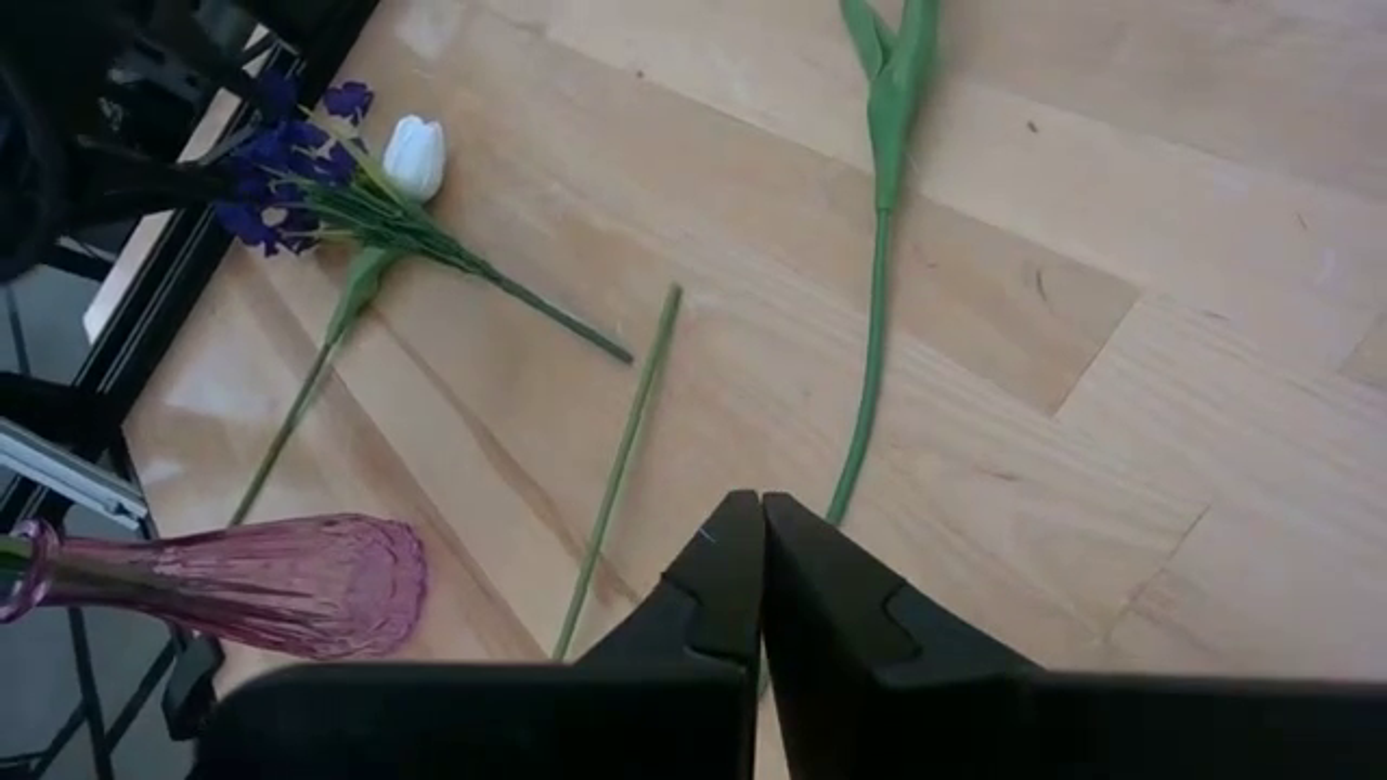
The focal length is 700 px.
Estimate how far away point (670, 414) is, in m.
0.290
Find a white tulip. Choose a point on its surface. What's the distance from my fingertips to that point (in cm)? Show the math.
Where the fingertips would meet: pixel (763, 512), depth ~ 10.9 cm
White tulip: pixel (417, 150), depth ~ 39.0 cm
Forward = object depth - fingertip depth = 39.0 - 10.9 = 28.1 cm
Right of the fingertips ~ -16.7 cm
Down from the fingertips ~ -15.5 cm
Straight-line distance = sqrt(forward**2 + right**2 + down**2) = sqrt(28.1**2 + (-16.7)**2 + (-15.5)**2) = 36.2 cm
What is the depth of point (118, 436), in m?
0.548
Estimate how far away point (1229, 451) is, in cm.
19.2
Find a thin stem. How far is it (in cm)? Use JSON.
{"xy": [677, 291], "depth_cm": 30.5}
